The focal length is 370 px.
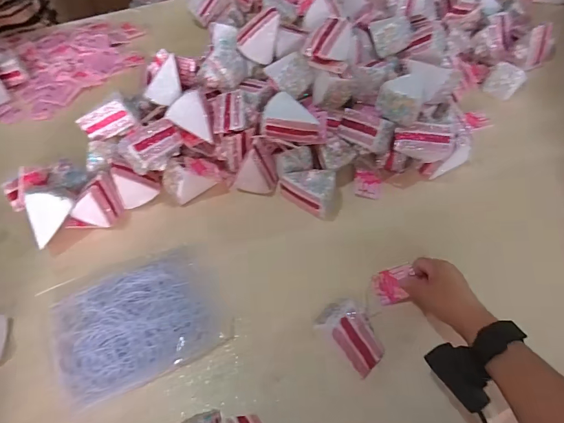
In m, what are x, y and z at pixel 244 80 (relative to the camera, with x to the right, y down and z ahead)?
(-0.069, -0.244, 0.690)

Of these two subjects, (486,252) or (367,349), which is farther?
(486,252)

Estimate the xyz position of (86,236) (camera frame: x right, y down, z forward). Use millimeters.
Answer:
(-317, 41, 603)

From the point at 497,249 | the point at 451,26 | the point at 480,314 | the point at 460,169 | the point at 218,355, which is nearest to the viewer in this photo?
the point at 480,314

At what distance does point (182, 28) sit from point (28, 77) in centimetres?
38.6

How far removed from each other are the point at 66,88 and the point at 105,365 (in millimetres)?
635

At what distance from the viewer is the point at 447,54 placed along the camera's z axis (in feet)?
2.541

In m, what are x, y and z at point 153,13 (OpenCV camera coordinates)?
(-0.348, -0.536, 1.004)

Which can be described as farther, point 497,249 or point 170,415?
point 497,249

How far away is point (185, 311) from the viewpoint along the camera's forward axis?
0.512m

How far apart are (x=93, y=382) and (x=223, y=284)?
20.3 centimetres

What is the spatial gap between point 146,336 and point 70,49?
776 mm

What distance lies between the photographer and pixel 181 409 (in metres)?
0.464

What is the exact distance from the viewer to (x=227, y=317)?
20.50 inches

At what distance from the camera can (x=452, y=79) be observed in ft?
2.084

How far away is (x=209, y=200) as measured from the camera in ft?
2.111

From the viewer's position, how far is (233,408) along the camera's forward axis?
0.464 meters

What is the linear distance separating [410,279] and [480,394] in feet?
0.534

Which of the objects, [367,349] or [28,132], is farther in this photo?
[28,132]

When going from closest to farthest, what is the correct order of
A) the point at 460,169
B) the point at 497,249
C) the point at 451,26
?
the point at 497,249 < the point at 460,169 < the point at 451,26

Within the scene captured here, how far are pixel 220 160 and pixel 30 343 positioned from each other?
39.0 centimetres

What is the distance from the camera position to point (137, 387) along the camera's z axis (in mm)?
467

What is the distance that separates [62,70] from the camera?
2.828 ft
